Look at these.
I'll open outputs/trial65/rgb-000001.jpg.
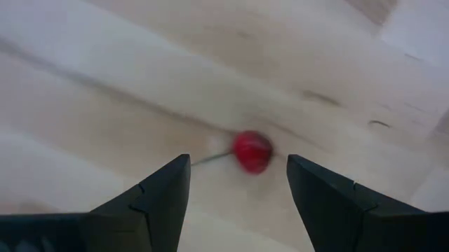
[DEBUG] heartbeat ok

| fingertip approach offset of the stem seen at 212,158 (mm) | 28 |
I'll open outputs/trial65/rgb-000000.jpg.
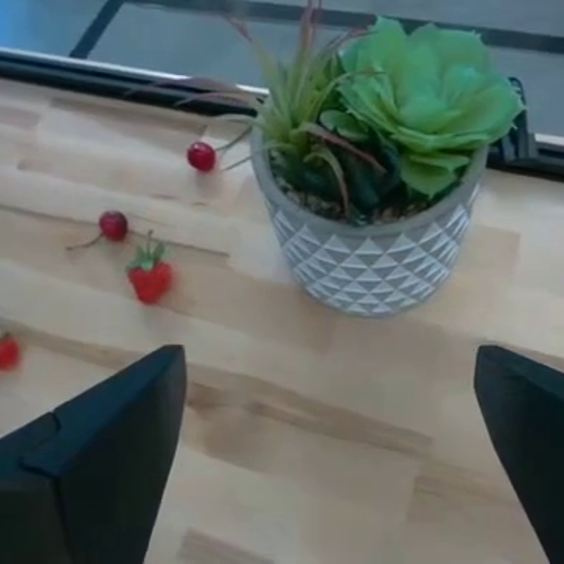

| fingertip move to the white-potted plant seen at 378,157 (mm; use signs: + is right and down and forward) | 29, -24, 157 |
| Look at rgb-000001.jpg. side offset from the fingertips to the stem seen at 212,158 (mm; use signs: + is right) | -17 |
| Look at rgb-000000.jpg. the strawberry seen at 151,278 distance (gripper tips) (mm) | 293 |
